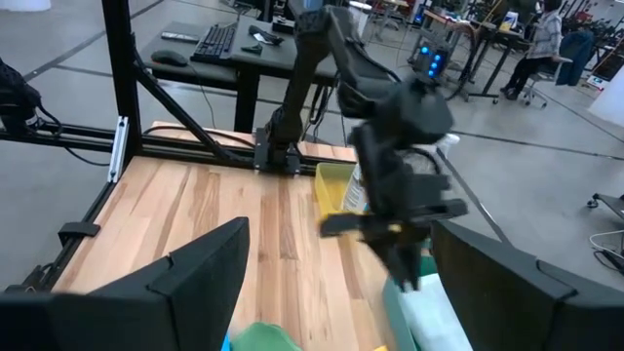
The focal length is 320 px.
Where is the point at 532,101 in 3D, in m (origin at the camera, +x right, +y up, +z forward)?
(4.010, 1.378, 5.711)

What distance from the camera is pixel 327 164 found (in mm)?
837

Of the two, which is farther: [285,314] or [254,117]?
[254,117]

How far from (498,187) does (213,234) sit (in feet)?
11.245

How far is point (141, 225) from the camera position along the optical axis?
2.069 feet

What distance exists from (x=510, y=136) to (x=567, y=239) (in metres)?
1.990

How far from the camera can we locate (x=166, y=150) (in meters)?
0.816

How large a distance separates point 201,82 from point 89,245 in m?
0.743

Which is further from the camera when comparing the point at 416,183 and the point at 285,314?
the point at 285,314

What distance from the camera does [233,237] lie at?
0.089 metres

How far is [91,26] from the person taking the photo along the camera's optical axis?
3619 mm

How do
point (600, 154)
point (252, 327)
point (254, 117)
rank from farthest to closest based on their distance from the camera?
point (600, 154), point (254, 117), point (252, 327)

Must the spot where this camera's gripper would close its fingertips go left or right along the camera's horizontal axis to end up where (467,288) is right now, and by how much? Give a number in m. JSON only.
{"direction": "right", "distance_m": 0.032}

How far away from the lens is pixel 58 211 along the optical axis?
61.74 inches

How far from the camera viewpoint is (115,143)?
0.717m

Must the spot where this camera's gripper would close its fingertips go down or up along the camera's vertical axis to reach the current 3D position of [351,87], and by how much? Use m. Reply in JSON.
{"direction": "up", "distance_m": 0.139}

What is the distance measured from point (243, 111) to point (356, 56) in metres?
0.834

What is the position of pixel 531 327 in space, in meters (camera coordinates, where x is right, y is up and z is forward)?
(0.045, -0.031, 0.064)

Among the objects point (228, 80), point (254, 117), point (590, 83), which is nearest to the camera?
point (228, 80)

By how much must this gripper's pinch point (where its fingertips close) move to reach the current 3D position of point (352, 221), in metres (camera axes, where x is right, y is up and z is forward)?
(0.034, -0.031, 0.245)

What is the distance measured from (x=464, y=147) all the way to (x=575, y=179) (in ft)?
4.200

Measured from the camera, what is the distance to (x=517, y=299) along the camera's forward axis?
6.8cm

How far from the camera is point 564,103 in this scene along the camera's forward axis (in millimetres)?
6001

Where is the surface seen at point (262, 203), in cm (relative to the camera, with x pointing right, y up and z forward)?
(-12.0, -6.2, 76.4)

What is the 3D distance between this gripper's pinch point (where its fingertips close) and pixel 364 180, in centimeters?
29.7

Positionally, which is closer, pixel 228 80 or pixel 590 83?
pixel 228 80

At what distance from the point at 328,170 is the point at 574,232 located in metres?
2.882
